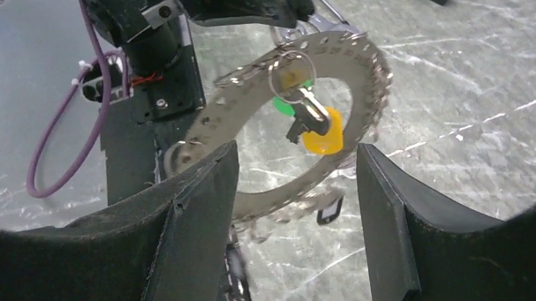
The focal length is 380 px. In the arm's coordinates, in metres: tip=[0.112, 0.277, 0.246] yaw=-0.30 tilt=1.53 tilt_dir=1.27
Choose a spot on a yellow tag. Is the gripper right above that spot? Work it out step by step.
Yellow tag: pixel (325, 146)
Going straight down, the gripper lands at: (328, 290)
Gap right in the picture ≈ 0.009 m
Gap up in the picture ≈ 0.023 m
Picture right, in the arm's axes = (cos(yaw), sin(yaw)) = (cos(-0.30), sin(-0.30)) = (0.955, -0.296)
Picture up, in the arm's axes = (-sin(yaw), cos(yaw)) = (0.296, 0.955)
Move = gap right · picture right + gap up · picture up = 0.009 · (0.955, -0.296) + 0.023 · (0.296, 0.955) = (0.015, 0.019) m
New position = tip + move = (0.112, 0.277) + (0.015, 0.019) = (0.127, 0.296) m
Distance to move = √(0.015² + 0.019²) = 0.024 m
Lined up (within 0.02 m)? 0.024 ≥ 0.02, so no
